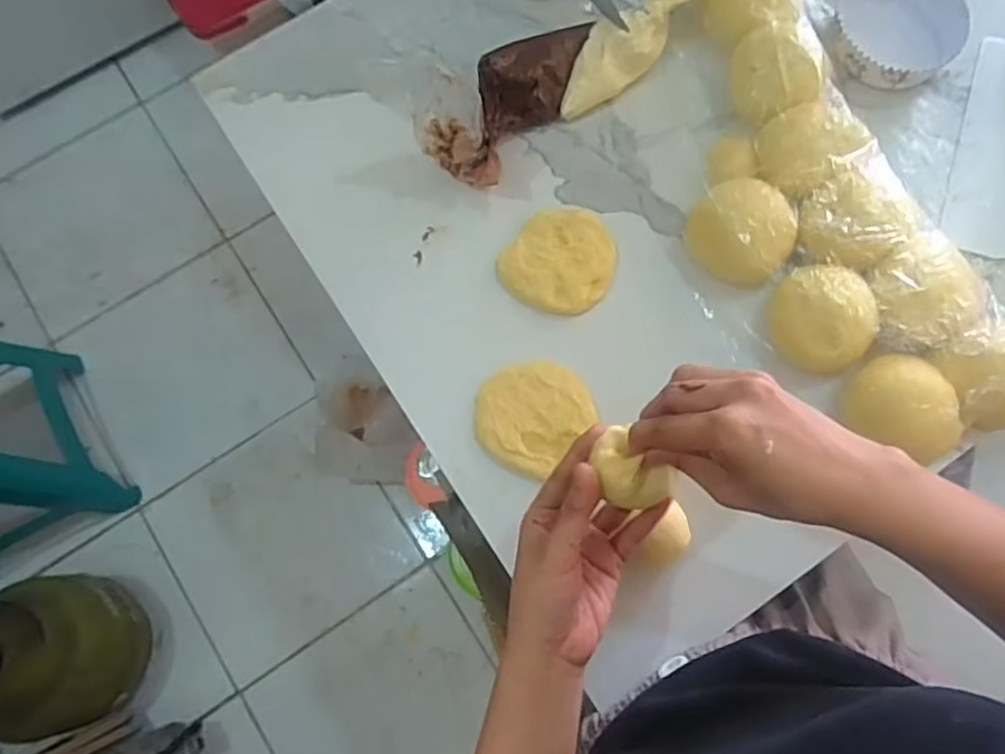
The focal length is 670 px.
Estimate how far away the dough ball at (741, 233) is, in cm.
48.4
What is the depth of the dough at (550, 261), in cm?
50.6
